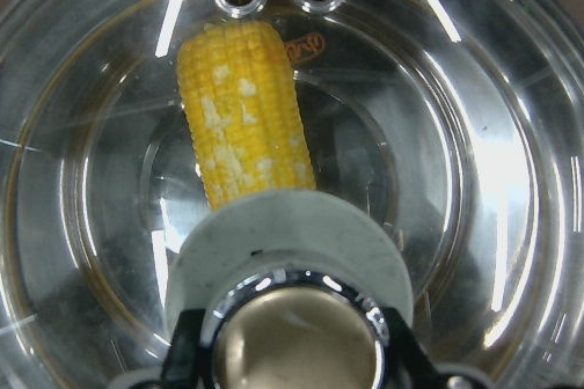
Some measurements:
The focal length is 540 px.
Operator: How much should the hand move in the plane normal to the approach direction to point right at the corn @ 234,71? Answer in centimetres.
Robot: left 1.8 centimetres, then up 8.3 centimetres
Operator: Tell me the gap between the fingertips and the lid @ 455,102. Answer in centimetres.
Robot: roughly 12.8 centimetres
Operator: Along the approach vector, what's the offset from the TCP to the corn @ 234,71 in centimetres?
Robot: roughly 6.5 centimetres
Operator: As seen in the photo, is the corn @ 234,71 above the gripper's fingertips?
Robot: yes
